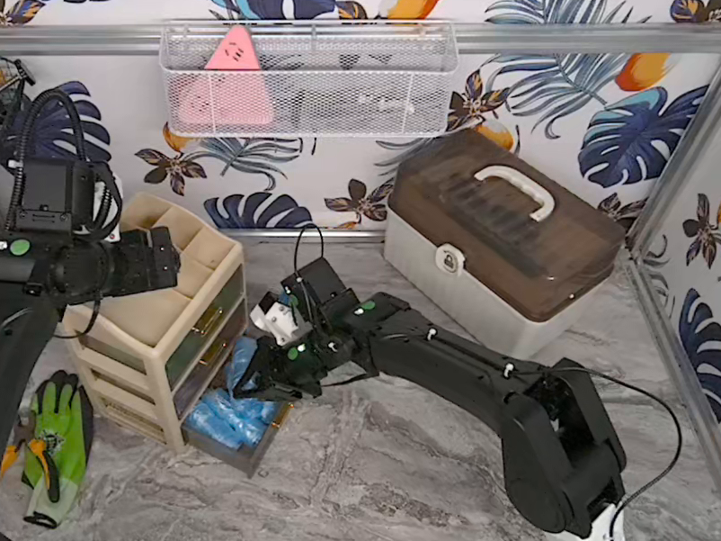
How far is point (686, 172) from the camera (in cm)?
110.5
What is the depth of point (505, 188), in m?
1.018
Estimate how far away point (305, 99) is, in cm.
97.2
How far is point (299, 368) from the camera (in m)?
0.826
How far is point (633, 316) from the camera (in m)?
1.130
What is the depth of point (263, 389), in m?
0.830
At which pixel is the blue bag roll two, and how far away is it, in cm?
(247, 430), 94.1 cm
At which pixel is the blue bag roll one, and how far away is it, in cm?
(202, 419), 95.0 cm
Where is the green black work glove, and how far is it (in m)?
(63, 428), 0.976 m
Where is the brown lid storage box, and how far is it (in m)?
(515, 253), 0.936 m
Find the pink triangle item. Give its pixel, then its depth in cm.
(233, 78), 94.3 cm
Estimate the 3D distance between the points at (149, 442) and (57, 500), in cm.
14.5
